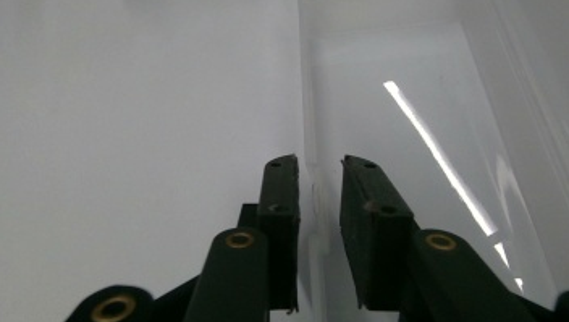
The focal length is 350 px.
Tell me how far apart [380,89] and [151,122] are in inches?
3.80

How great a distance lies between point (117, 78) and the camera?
0.163 meters

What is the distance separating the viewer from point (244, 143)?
5.44 inches

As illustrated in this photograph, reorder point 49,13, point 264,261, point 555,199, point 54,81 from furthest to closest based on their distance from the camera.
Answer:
point 49,13
point 54,81
point 555,199
point 264,261

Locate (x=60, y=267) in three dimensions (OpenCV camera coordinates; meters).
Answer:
(-0.079, 0.038, 0.124)

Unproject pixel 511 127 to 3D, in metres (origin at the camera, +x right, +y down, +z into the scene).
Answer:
(0.082, -0.012, 0.127)

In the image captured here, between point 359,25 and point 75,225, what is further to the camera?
point 359,25

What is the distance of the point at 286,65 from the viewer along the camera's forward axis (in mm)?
154

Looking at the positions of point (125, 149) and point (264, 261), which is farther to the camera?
point (125, 149)

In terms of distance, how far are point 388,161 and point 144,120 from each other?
101mm

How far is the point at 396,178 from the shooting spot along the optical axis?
0.404ft

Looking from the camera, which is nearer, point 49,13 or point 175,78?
point 175,78

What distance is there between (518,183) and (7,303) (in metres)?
0.178

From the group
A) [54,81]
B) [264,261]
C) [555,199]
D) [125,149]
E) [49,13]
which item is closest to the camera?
[264,261]

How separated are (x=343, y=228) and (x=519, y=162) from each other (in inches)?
2.86

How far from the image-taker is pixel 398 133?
131 mm

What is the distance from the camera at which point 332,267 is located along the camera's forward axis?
11.2 cm

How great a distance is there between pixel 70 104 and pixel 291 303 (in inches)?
5.56

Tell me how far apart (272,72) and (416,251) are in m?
0.109

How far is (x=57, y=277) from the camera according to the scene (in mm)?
122

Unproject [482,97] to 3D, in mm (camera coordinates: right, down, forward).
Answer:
(76, -24, 134)

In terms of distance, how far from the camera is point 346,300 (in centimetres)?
10.7

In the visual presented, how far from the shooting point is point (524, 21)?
148 millimetres
